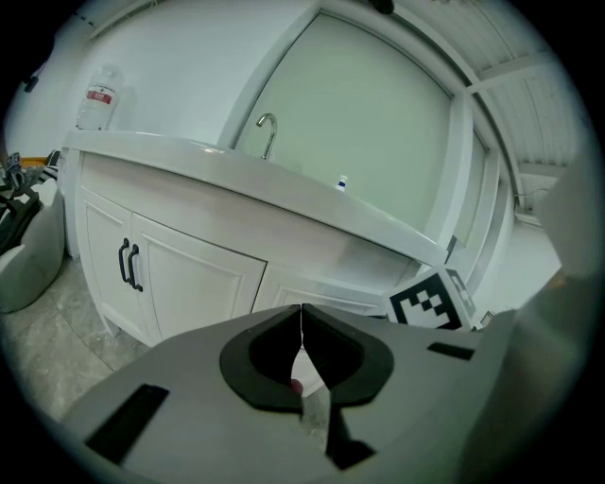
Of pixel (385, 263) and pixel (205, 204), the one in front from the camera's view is pixel (205, 204).
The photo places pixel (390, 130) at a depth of 77 centimeters.
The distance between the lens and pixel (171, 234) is 20 centimeters.
